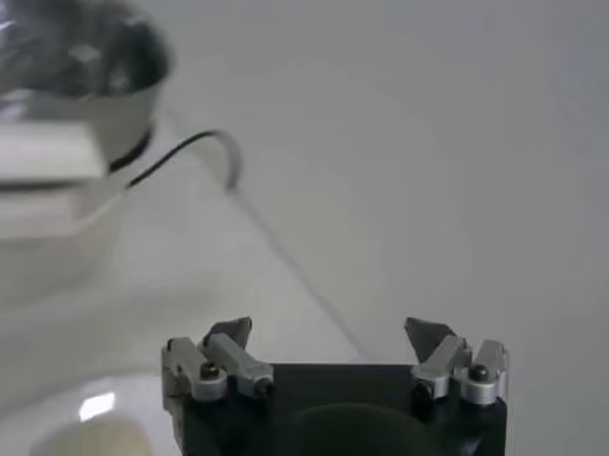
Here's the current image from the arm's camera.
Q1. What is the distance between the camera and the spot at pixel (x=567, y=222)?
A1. 14.2 inches

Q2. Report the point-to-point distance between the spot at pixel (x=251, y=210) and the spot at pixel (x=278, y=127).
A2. 5.1 inches

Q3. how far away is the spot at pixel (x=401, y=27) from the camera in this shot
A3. 18.7 inches

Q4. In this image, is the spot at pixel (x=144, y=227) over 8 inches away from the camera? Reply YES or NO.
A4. YES

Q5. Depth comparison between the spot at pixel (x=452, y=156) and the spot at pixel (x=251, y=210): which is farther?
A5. The spot at pixel (x=251, y=210)

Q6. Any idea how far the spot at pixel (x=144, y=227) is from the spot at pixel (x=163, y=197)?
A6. 2.2 inches

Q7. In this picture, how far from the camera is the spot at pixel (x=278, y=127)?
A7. 23.0 inches

